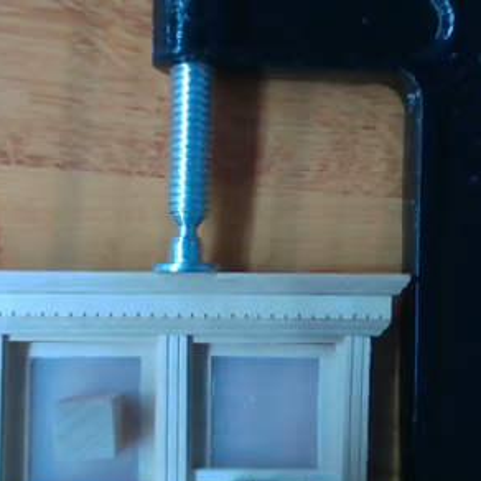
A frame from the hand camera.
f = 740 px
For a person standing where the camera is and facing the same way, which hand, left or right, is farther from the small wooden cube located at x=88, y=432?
right
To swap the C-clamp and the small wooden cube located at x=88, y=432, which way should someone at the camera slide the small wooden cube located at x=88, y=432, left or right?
right
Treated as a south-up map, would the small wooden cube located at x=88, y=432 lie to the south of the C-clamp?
no
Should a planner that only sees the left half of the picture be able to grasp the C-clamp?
no
